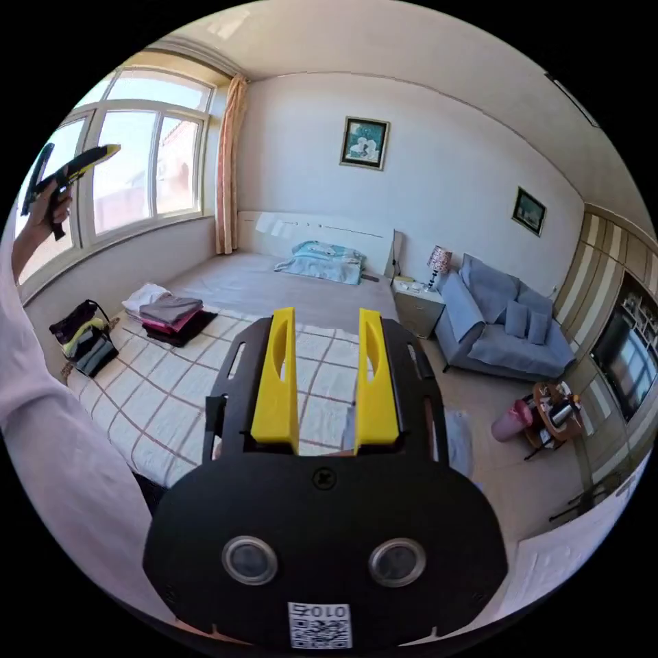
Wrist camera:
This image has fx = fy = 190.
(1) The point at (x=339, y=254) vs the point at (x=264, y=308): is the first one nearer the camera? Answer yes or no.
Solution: no
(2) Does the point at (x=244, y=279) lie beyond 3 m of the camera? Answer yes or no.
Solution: no
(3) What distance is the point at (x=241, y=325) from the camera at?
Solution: approx. 1.03 m
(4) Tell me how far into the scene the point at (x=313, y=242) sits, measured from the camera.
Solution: approx. 1.93 m
